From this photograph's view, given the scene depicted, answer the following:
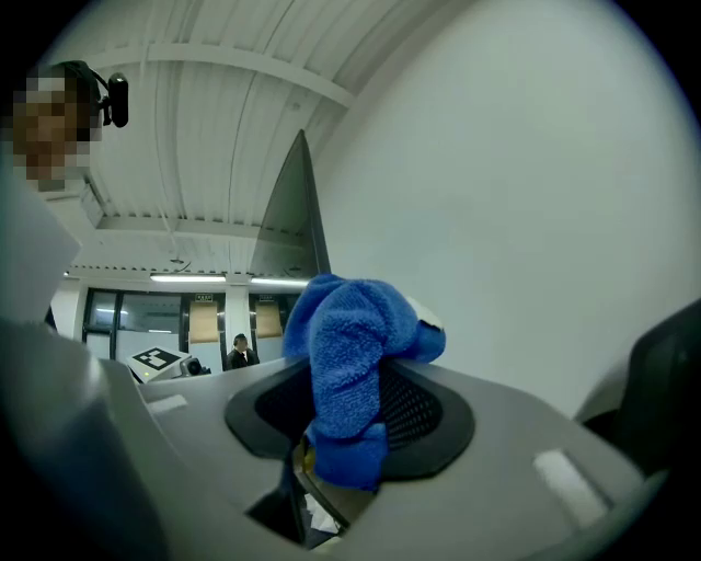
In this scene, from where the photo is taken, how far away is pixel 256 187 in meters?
1.478

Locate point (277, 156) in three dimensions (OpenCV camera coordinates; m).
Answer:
(-0.671, -1.109, 1.238)

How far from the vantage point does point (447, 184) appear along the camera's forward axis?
0.432 metres

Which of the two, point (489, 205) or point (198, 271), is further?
point (198, 271)

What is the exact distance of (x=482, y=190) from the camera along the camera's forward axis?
0.346m

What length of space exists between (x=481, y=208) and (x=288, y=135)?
152.6 centimetres

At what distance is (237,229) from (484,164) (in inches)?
92.98

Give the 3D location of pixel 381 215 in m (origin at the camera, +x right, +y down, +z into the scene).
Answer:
(0.129, -0.266, 0.673)

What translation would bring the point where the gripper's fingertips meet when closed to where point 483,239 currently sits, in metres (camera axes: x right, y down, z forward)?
(0.355, -0.154, 0.257)

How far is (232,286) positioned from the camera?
9.684 ft

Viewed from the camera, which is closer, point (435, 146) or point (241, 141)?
point (435, 146)

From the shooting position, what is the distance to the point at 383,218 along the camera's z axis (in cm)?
66.4

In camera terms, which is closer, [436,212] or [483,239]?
[483,239]

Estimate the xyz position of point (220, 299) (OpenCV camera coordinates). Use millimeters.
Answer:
(-2740, 459, 2939)

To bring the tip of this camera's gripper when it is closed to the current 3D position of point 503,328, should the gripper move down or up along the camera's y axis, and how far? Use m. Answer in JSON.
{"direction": "down", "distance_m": 0.072}

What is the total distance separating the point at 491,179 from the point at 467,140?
160mm

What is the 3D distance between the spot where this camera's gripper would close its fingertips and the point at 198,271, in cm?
376.2

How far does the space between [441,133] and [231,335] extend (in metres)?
3.712

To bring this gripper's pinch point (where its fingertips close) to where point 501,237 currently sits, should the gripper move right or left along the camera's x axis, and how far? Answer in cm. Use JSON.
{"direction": "right", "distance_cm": 38.2}

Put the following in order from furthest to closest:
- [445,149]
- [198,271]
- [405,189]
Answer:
1. [198,271]
2. [405,189]
3. [445,149]

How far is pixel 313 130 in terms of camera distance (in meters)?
1.103

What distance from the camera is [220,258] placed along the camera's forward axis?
2.368 m

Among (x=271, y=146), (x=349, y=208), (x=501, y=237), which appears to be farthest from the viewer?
(x=271, y=146)

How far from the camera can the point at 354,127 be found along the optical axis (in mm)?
814

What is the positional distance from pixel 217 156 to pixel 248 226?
99.7cm

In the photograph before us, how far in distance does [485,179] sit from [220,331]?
4.060 meters

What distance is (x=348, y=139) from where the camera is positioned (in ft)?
2.835
